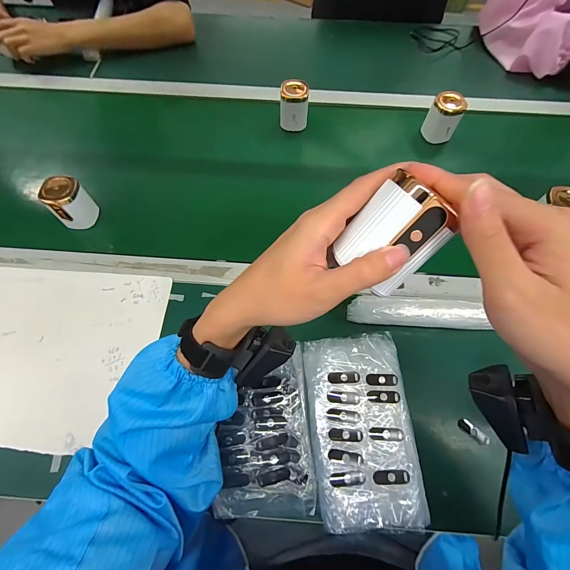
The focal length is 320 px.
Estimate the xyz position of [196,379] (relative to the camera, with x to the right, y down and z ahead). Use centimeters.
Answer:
(-7.5, 7.9, 26.9)

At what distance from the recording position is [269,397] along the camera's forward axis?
427 millimetres

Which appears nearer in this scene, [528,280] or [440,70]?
[528,280]

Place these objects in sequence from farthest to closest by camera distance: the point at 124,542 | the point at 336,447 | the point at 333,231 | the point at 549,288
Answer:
the point at 336,447, the point at 124,542, the point at 333,231, the point at 549,288

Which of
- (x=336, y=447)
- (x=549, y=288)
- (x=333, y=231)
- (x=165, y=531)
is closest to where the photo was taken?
(x=549, y=288)

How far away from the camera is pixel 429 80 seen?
2.579 feet

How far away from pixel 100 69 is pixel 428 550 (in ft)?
3.641

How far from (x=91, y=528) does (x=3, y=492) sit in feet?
0.737

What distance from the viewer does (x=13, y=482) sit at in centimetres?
38.5

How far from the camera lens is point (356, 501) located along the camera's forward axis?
0.363m

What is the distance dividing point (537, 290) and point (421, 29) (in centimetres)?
99.8

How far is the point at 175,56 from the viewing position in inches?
32.61

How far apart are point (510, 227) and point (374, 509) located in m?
0.336

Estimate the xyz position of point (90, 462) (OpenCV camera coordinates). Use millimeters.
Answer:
(-185, 169, 304)

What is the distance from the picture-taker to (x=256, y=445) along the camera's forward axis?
1.324 ft

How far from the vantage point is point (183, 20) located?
74.8cm

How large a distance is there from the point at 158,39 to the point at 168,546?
3.193ft

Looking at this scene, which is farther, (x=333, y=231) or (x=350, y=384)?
(x=350, y=384)

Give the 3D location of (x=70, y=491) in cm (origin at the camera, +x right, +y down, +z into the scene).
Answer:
(-19.3, 18.5, 28.8)

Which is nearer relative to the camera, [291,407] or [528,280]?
[528,280]

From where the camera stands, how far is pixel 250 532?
52.1 centimetres

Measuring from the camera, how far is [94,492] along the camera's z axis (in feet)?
0.929

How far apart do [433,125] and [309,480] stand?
2.146ft
